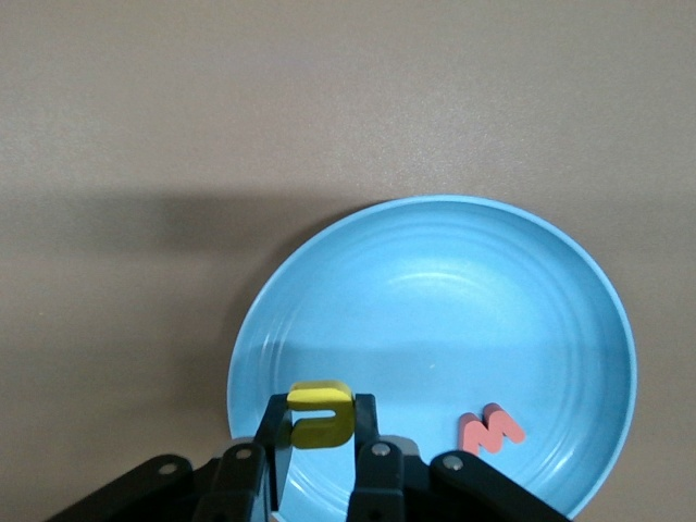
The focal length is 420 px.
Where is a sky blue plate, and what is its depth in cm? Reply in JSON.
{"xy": [448, 305], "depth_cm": 21.6}
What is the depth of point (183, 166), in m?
0.20
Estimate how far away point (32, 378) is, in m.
0.22
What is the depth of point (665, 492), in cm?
24.4
